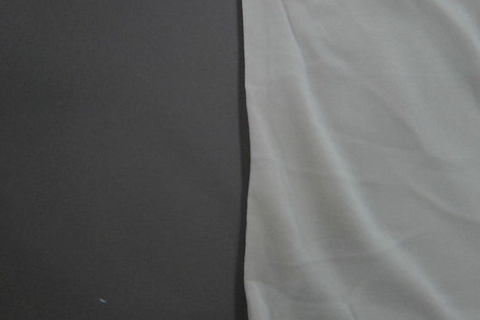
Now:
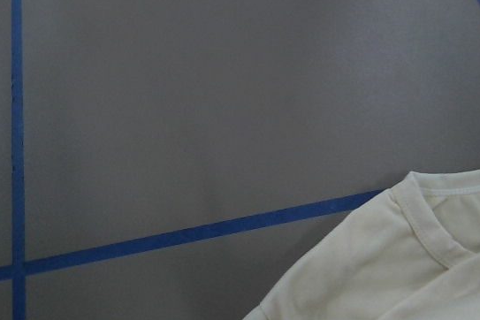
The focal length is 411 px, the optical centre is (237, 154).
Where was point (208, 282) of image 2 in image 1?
out of view
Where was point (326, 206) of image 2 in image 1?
out of view
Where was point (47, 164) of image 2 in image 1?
out of view
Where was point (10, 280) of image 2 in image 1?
out of view
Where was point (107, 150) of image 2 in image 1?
out of view
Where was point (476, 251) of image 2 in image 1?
out of view
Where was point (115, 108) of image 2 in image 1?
out of view
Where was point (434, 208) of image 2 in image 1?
out of view
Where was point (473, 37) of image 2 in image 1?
out of view
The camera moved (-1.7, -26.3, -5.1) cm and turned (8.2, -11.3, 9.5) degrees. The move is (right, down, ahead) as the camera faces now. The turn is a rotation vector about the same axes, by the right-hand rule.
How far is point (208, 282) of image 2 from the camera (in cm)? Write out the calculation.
Match in image 1: out of view, so can't triangulate
Estimated depth ≈ 28.9 cm
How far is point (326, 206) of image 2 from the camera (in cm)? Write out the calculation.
Match in image 1: out of view, so can't triangulate
Estimated depth ≈ 29.7 cm
